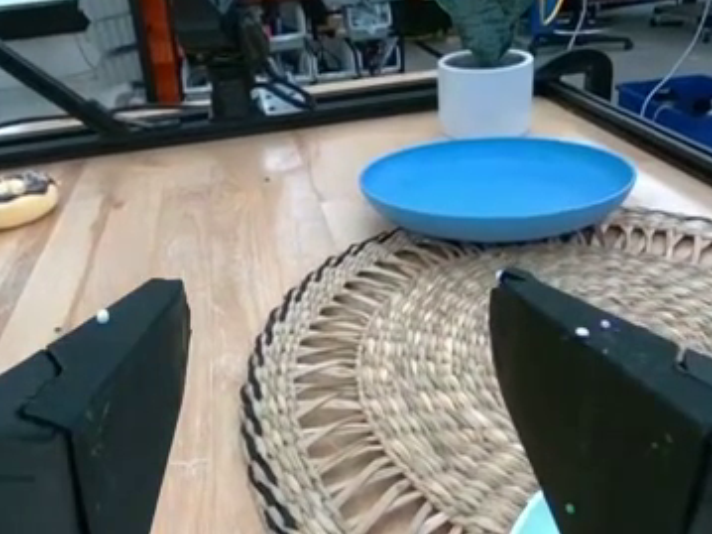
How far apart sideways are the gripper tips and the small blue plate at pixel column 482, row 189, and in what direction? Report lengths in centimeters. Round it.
About 15 cm to the right.

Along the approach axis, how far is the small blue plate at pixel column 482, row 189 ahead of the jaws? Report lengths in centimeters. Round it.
Still 39 cm.

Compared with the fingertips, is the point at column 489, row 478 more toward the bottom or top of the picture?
The point at column 489, row 478 is closer to the bottom edge than the fingertips.

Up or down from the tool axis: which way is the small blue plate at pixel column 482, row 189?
Move the gripper down.

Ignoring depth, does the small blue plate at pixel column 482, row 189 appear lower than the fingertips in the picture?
No.

